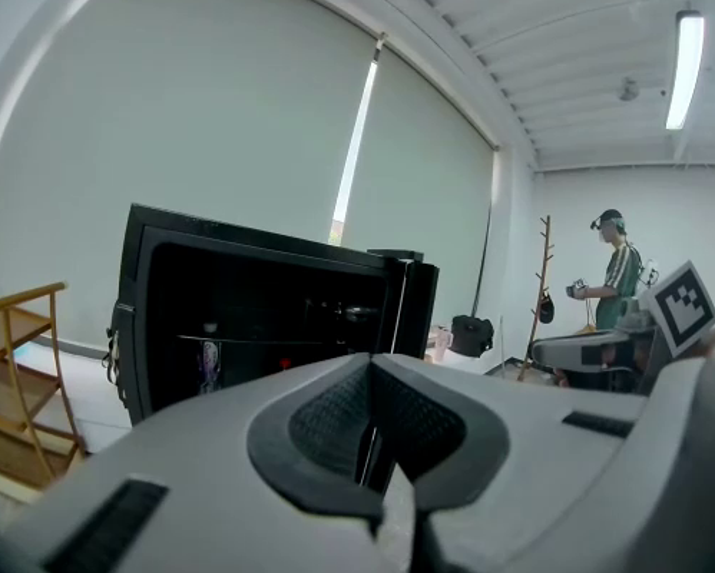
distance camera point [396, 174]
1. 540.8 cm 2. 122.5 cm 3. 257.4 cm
2. 122.5 cm

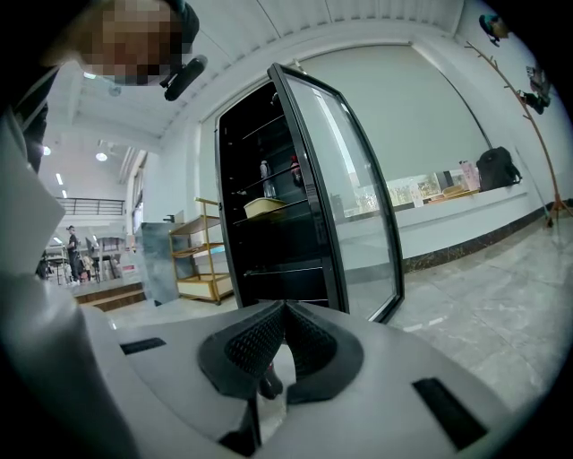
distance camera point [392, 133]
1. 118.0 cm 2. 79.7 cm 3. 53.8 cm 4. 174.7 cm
2. 79.7 cm

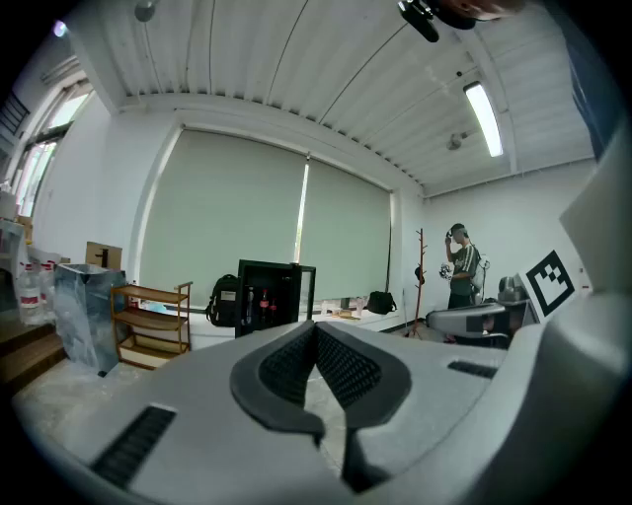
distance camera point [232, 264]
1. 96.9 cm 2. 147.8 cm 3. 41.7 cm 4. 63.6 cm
2. 147.8 cm

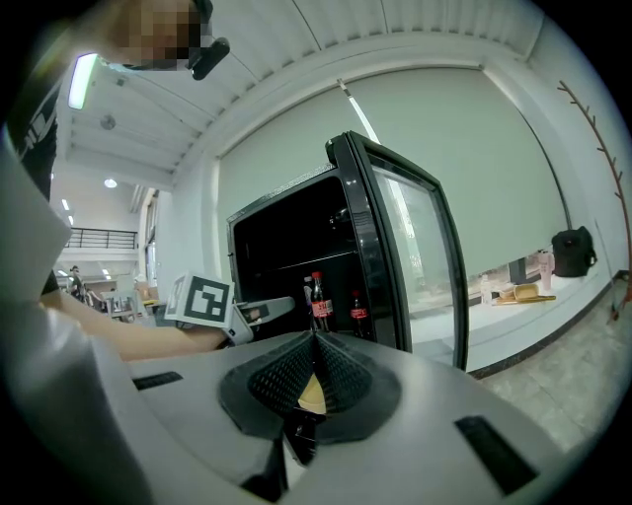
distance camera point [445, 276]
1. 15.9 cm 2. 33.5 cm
2. 33.5 cm

